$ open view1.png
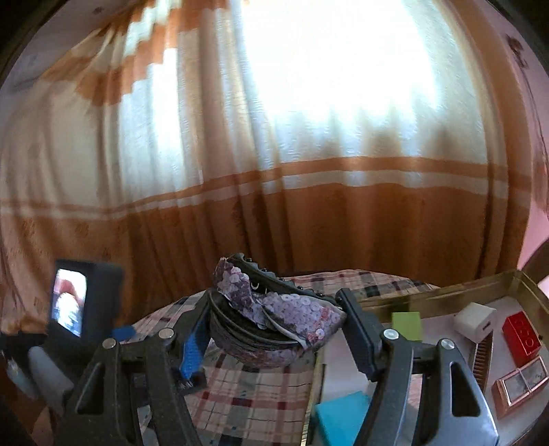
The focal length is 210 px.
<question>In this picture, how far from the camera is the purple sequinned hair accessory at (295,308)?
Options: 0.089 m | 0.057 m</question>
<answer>0.089 m</answer>
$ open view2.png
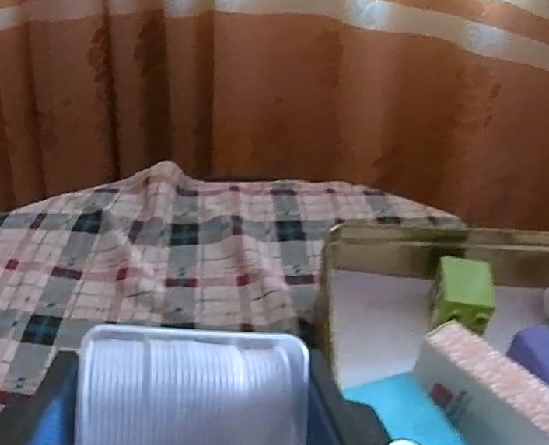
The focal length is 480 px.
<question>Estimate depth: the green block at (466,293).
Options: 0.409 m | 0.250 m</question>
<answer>0.250 m</answer>
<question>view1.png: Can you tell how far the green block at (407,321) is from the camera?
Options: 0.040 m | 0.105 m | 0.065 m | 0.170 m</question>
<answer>0.170 m</answer>
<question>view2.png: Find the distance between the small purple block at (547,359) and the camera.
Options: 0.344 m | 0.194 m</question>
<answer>0.194 m</answer>
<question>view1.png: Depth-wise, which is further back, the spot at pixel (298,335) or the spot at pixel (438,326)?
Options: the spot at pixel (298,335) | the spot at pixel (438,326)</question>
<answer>the spot at pixel (438,326)</answer>
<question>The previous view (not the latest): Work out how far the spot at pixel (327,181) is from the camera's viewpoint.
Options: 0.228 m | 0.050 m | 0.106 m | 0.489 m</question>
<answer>0.489 m</answer>
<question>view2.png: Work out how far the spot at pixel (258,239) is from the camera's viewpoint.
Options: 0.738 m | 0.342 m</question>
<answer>0.342 m</answer>
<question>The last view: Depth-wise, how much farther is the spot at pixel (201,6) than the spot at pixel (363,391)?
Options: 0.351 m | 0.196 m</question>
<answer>0.351 m</answer>
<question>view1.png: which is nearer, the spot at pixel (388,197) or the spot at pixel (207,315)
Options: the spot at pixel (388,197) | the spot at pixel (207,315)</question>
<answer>the spot at pixel (207,315)</answer>
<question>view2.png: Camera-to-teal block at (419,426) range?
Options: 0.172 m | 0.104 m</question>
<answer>0.172 m</answer>
